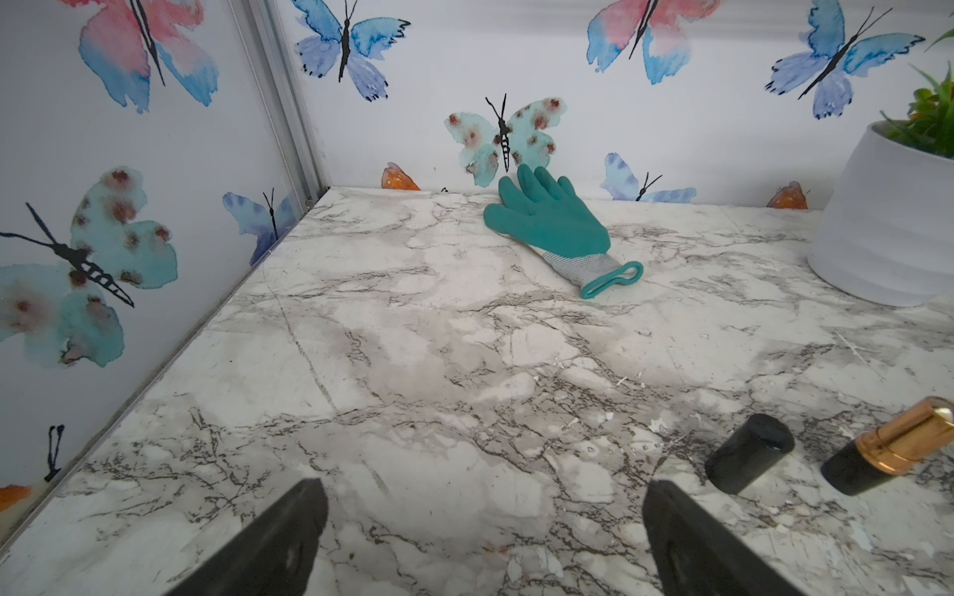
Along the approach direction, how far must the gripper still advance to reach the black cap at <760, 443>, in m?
about 0.049m
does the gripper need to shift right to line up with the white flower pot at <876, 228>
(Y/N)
Y
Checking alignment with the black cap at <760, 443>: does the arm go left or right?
right
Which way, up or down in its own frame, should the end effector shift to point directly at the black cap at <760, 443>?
down
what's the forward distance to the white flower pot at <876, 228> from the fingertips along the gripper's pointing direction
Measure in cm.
about 19.5cm
